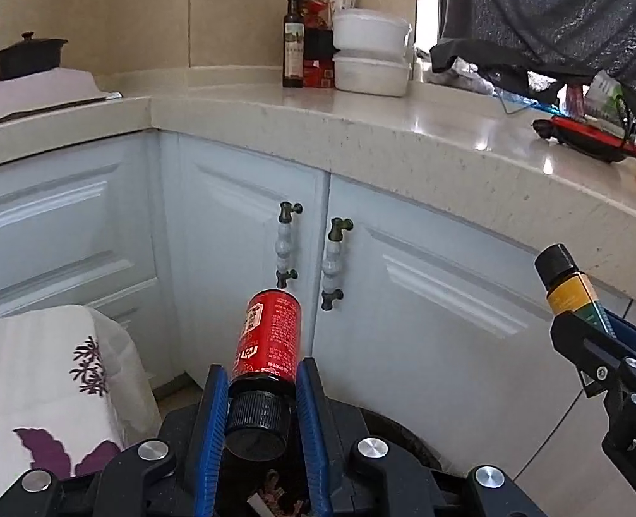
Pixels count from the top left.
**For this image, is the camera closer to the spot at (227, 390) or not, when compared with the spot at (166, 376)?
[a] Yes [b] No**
[a] Yes

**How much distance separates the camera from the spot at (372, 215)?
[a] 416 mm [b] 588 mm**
[a] 416 mm

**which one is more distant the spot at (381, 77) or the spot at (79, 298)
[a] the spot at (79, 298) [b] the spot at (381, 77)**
[b] the spot at (381, 77)

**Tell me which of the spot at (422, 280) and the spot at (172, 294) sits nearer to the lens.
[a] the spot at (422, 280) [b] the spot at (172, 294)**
[a] the spot at (422, 280)

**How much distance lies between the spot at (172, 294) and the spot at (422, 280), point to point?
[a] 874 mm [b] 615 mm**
[b] 615 mm

